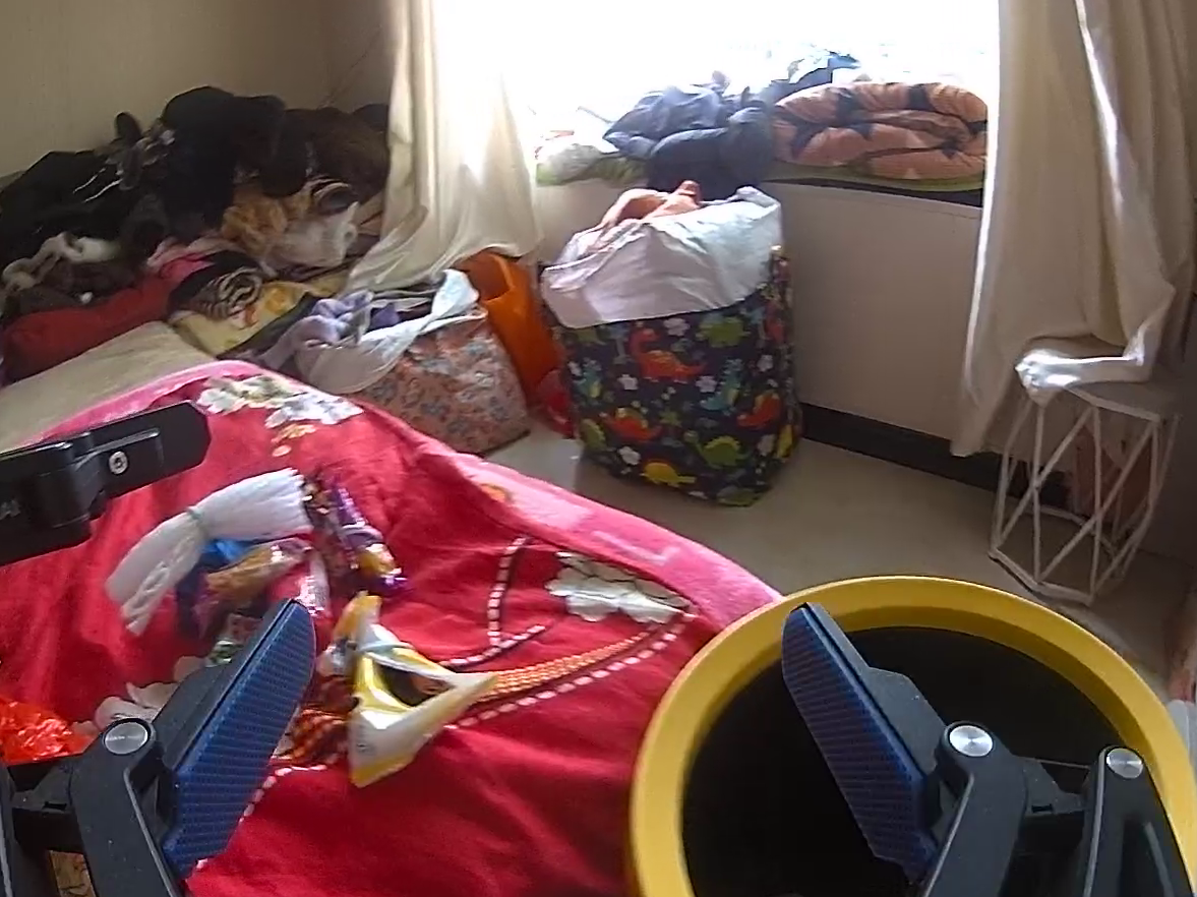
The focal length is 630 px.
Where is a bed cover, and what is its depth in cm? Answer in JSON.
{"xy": [465, 881], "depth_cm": 20.2}
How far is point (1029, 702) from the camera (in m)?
0.239
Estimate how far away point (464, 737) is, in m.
0.252
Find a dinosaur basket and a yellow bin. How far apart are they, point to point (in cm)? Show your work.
Dinosaur basket: pixel (685, 403), depth ≈ 120.0 cm
Yellow bin: pixel (725, 738), depth ≈ 25.4 cm
Offset across the image ≈ 28.0 cm
Depth offset = 120.0 − 25.4 = 94.6 cm
Total distance = √(offset across the image² + depth offset²) = √(28.0² + 94.6²) = 98.7 cm
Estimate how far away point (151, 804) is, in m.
0.060
